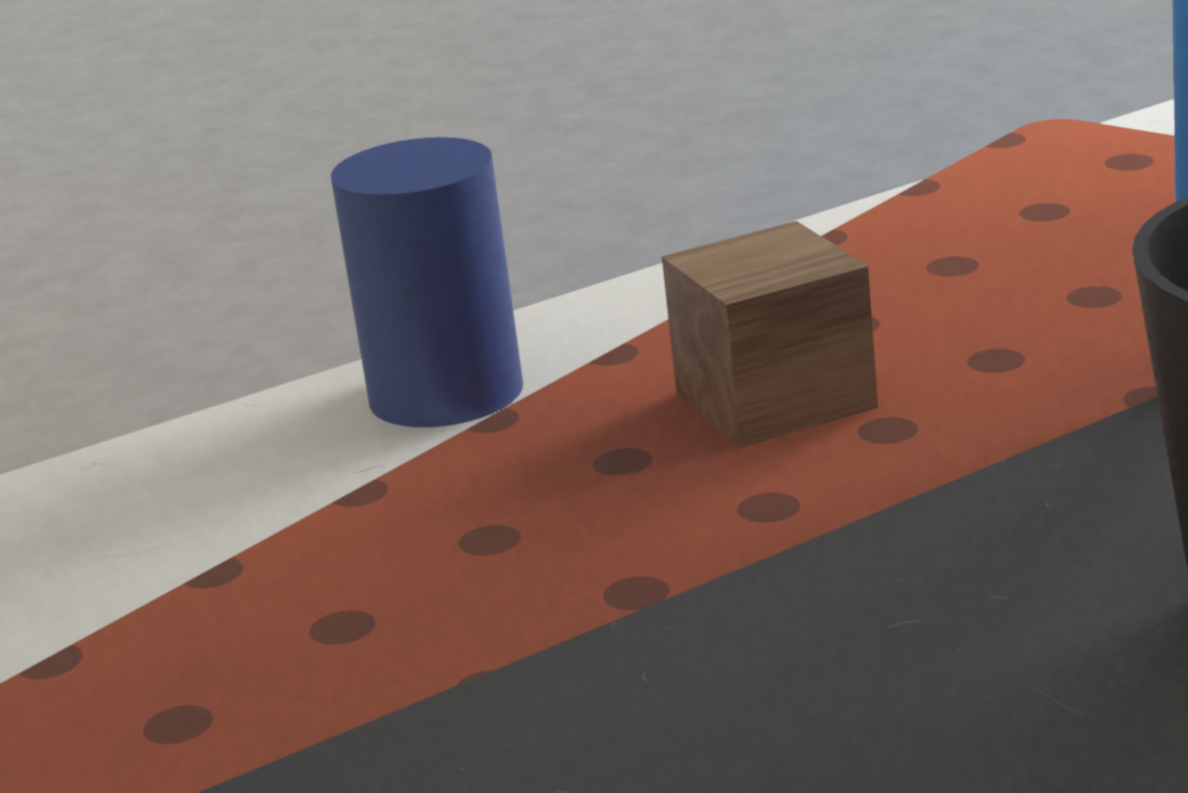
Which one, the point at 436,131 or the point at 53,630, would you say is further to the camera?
the point at 436,131

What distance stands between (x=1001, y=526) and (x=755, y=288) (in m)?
0.103

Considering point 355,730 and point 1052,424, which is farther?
point 1052,424

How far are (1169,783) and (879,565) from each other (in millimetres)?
109

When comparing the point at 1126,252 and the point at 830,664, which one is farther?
the point at 1126,252

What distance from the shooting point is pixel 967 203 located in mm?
798

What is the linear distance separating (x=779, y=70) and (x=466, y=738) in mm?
3459

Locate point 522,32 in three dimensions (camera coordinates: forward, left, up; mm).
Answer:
(4277, 126, 645)

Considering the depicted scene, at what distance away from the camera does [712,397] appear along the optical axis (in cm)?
66.4

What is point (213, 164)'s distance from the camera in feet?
12.474

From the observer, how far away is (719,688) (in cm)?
53.0

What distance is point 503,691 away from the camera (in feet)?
1.768

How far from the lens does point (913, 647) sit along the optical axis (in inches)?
21.10

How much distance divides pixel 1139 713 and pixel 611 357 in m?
0.253

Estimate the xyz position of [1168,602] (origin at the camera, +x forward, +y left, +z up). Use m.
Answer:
(0.541, -0.129, -0.046)

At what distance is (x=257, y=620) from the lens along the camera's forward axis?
59.8cm

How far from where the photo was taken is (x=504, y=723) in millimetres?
527
